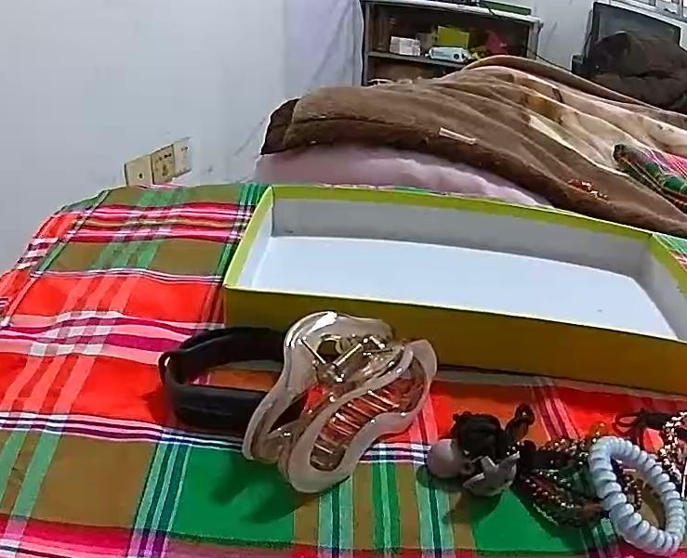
pixel [639, 177] depth from viewpoint = 0.811 m.
pixel [264, 546] depth from viewpoint = 0.177 m.
pixel [448, 107] depth from viewpoint = 0.711 m.
pixel [150, 437] depth from viewpoint = 0.216 m.
pixel [651, 452] depth from viewpoint = 0.230 m.
pixel [516, 288] depth from viewpoint = 0.350 m.
pixel [150, 437] → pixel [639, 177] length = 0.839 m.
range to pixel [261, 16] = 1.620 m.
